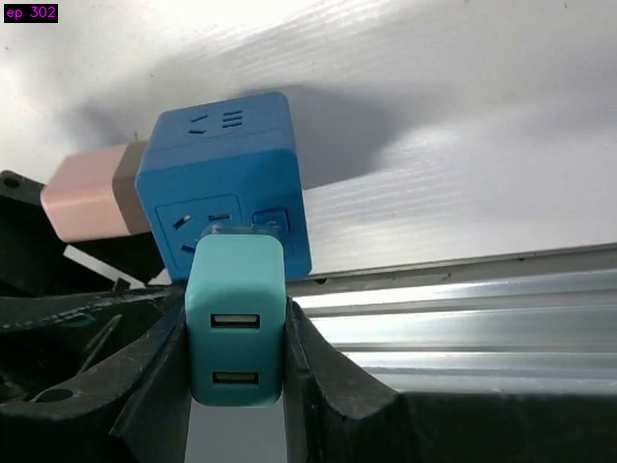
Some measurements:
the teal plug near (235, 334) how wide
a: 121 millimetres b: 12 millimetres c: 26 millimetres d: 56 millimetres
c

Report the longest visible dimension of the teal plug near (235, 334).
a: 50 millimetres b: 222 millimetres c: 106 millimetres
a

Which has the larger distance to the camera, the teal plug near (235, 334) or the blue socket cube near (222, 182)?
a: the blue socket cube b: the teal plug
a

